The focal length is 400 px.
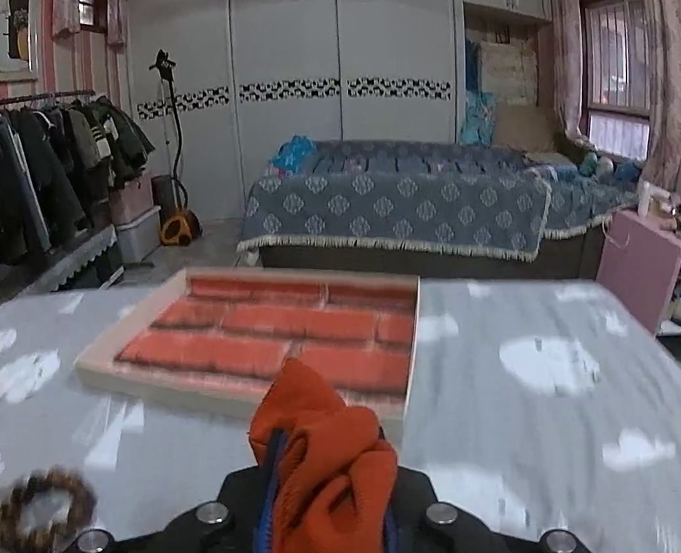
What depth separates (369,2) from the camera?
2.893 metres

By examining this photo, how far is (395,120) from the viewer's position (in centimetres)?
335.4

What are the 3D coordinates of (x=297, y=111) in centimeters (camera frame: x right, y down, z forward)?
(-36.5, -147.6, 331.4)

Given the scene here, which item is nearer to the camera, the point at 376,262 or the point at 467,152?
the point at 376,262

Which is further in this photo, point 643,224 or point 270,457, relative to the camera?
point 643,224

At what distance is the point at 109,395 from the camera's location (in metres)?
0.340

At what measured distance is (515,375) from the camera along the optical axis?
1.138 feet

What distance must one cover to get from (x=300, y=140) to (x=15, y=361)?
290.7 cm

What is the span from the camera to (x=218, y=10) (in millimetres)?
2867

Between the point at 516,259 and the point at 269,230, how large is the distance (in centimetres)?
109.7

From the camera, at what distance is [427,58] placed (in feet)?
10.205

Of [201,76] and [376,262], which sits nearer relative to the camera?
[376,262]

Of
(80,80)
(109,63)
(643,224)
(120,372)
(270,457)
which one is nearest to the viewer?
(270,457)

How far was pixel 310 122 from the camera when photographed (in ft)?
11.012

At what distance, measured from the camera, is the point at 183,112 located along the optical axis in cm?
324.9

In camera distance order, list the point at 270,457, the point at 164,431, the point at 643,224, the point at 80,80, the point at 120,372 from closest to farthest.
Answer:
the point at 270,457, the point at 164,431, the point at 120,372, the point at 643,224, the point at 80,80

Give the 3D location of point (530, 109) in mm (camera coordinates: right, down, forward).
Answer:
(1790, -1641, 3251)

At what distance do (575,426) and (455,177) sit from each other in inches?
56.88

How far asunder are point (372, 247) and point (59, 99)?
2.113 m

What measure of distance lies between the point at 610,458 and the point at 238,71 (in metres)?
3.675

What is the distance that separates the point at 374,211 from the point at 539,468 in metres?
1.427

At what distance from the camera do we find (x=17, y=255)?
4.603ft

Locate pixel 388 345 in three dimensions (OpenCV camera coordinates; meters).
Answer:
(0.050, 0.071, 0.410)
